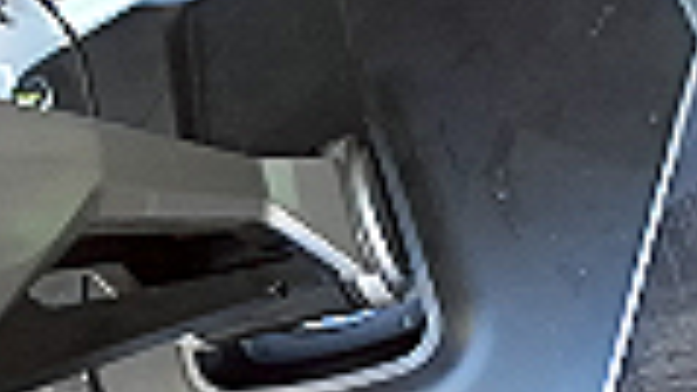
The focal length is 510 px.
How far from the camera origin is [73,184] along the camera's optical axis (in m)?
0.135

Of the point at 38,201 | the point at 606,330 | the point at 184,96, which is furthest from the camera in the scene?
the point at 184,96

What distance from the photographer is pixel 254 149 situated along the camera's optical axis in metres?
0.488

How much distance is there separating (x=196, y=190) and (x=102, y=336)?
6.8 centimetres

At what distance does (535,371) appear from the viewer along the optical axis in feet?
1.193

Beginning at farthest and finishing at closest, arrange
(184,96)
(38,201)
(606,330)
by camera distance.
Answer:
(184,96) > (606,330) > (38,201)

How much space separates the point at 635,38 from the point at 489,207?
6.23 inches

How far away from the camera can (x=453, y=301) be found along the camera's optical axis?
387mm

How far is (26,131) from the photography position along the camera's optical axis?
0.414 feet

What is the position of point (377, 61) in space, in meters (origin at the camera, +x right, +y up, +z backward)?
(0.024, 0.115, -0.437)

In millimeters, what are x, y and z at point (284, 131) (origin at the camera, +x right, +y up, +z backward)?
(-62, 61, -483)

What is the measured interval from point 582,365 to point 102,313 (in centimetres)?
32.0

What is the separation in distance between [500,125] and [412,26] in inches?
4.50

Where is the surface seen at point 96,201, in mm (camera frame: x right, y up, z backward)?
(-74, -2, -146)

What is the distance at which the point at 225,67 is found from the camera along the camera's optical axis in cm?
52.8

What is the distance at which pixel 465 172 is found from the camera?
399 mm

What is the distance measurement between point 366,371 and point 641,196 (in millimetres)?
226

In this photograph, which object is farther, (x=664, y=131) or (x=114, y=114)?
(x=114, y=114)

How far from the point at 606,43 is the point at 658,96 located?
0.052 metres

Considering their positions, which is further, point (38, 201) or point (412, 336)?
point (412, 336)

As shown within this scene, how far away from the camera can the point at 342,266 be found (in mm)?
306

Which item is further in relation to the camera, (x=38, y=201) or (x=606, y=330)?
(x=606, y=330)

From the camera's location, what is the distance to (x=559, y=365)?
36.0 cm
